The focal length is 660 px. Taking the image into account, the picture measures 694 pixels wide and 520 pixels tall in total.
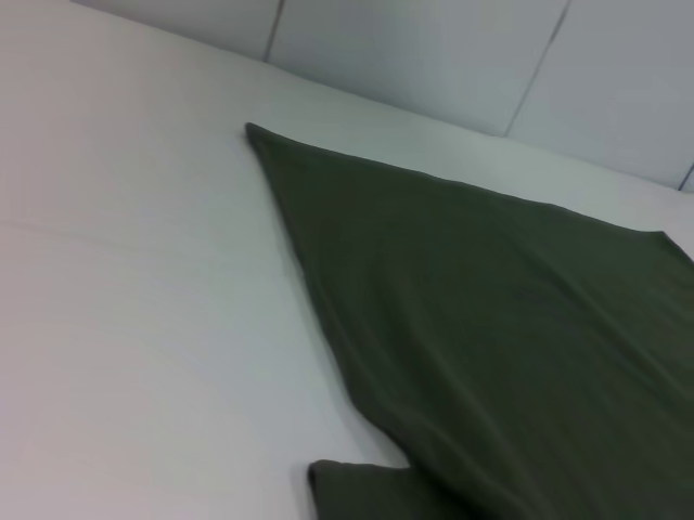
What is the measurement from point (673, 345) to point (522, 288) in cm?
12.7

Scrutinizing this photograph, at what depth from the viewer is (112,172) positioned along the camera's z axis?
0.44m

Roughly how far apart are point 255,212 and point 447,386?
0.631 ft

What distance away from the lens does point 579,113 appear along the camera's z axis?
1049 millimetres

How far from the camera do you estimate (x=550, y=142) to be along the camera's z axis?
3.477 ft

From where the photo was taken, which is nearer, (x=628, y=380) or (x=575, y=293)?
(x=628, y=380)

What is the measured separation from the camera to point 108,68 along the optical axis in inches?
25.19

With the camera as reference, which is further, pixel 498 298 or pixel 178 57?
pixel 178 57

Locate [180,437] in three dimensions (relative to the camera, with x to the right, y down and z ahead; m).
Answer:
(-0.060, 0.066, 0.252)

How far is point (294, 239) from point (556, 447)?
20.8 cm

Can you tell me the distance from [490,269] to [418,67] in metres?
0.51

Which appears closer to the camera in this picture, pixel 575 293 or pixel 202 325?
pixel 202 325

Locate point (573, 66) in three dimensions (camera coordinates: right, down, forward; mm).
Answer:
(352, -299, 1005)

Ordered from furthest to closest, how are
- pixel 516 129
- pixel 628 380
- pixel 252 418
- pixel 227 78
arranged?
pixel 516 129 > pixel 227 78 > pixel 628 380 > pixel 252 418

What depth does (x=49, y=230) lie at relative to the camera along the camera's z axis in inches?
13.81

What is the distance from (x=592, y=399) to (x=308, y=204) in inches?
9.61

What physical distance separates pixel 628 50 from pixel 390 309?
0.82 metres

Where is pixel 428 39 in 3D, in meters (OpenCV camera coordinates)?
(0.125, -0.315, 0.929)

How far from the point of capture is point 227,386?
28.8 centimetres

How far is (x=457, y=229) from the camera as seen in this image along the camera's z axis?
57.9cm

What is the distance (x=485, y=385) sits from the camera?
36.4 centimetres

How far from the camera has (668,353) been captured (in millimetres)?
497

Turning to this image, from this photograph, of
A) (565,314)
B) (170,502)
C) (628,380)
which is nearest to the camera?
(170,502)
